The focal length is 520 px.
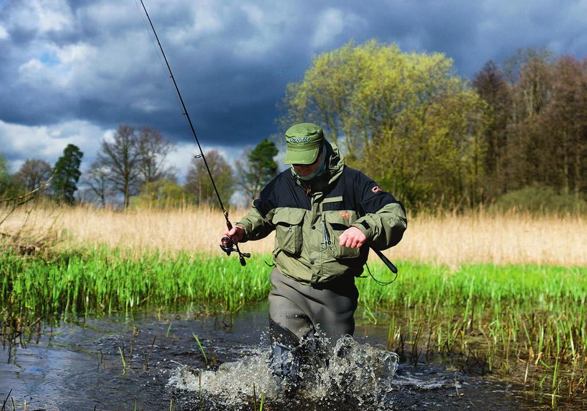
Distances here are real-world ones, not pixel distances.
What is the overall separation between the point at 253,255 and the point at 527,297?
217 inches

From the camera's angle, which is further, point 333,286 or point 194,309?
point 194,309

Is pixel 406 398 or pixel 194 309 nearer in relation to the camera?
pixel 406 398

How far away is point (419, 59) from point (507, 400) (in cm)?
3092

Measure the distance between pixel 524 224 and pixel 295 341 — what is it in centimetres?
1304

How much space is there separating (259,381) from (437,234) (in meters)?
10.7

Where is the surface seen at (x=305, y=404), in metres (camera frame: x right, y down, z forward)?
(0.08, 1.37, 3.54)

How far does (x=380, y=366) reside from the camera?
421 centimetres

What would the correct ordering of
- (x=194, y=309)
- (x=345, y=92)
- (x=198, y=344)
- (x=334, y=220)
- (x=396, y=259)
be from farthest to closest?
(x=345, y=92) → (x=396, y=259) → (x=194, y=309) → (x=198, y=344) → (x=334, y=220)

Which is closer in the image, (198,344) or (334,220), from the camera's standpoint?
(334,220)

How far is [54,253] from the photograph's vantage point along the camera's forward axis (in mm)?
8570

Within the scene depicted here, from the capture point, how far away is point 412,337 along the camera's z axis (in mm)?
5676

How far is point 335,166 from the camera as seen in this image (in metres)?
3.56

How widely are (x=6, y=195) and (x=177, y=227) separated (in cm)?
454

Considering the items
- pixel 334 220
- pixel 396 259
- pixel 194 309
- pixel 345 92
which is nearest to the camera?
pixel 334 220

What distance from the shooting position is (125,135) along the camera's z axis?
148ft

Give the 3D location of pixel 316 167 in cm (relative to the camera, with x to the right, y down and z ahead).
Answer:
(16, -26, 349)

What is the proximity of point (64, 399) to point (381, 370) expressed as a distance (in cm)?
239

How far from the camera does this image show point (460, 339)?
19.0 feet

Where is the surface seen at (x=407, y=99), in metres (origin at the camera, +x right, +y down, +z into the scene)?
(6.84, -6.38, 31.12)

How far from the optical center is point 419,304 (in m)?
7.67

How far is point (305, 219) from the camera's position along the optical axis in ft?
11.5

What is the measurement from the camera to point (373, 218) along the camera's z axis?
3223 mm
